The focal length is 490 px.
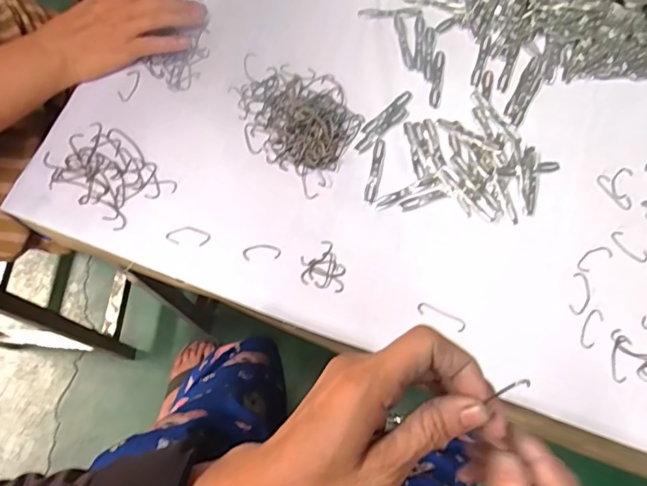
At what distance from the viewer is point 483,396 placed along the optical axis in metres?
0.217

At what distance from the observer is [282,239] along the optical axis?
17.56 inches

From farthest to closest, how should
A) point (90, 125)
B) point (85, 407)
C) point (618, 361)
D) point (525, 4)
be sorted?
point (85, 407), point (525, 4), point (90, 125), point (618, 361)

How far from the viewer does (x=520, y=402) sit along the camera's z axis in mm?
406

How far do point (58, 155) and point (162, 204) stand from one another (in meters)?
0.112

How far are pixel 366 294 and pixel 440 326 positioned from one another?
69mm

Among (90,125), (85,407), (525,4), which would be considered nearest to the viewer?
(90,125)

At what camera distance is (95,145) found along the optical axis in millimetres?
469

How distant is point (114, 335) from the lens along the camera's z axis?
1.046 metres

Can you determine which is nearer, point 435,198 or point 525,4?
point 435,198

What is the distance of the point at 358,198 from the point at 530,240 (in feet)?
0.538

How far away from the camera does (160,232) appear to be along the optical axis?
1.455 ft

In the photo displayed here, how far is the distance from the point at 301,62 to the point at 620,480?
1.135m

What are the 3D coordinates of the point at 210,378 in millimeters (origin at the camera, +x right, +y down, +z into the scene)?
(-151, 182, 658)

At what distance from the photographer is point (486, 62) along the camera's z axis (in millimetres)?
516

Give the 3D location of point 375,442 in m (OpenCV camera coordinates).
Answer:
(0.023, 0.088, 0.215)

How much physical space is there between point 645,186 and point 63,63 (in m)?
0.570

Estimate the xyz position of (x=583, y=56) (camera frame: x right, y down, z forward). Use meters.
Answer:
(0.273, -0.196, 0.516)

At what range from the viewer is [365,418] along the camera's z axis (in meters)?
0.207

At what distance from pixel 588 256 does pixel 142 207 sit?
0.413 meters

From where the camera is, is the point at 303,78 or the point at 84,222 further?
the point at 303,78

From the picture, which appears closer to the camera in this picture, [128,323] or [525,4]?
[525,4]

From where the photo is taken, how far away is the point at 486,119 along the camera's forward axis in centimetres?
49.0
